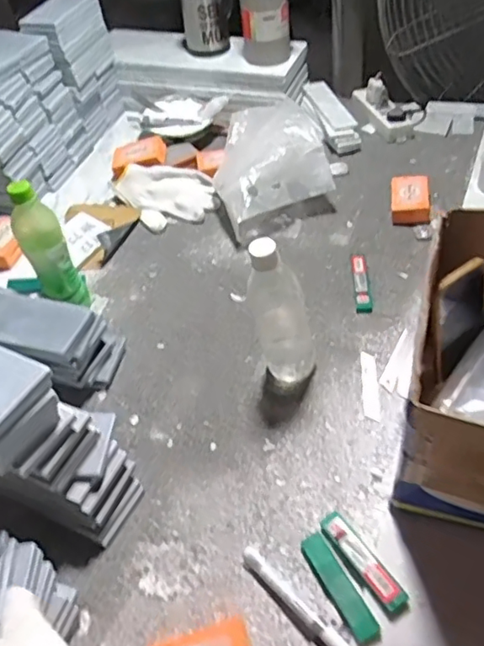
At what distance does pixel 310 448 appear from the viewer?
0.68 meters

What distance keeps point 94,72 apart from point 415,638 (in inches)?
44.89

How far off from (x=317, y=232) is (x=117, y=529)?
55.2 cm

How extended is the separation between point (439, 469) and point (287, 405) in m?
0.26

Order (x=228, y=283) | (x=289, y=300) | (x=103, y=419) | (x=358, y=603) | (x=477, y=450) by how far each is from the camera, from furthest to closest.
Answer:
(x=228, y=283)
(x=289, y=300)
(x=103, y=419)
(x=358, y=603)
(x=477, y=450)

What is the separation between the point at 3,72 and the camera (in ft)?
3.31

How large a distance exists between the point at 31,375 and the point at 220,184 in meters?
0.55

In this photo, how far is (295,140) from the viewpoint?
3.113 ft

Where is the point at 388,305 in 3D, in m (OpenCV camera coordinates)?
(0.211, -0.025, 0.814)

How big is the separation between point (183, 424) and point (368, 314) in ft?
0.98

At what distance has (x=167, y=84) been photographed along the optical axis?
48.54 inches

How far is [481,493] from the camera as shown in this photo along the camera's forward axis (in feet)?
1.68

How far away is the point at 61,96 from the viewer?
44.35 inches

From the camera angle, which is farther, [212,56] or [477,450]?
[212,56]

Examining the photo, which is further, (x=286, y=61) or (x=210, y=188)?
(x=286, y=61)

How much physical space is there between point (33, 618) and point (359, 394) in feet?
1.50

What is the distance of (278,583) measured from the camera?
1.901ft

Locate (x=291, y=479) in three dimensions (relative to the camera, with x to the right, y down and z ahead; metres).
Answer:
(0.058, 0.182, 0.660)

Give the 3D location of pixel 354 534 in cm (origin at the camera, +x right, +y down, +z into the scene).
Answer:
(11.9, 22.3, 59.2)

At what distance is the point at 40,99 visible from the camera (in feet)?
3.56

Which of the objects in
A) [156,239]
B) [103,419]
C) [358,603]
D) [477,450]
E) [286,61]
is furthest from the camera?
[286,61]

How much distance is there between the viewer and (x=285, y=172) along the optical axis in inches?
37.17

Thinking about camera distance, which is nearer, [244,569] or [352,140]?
[244,569]
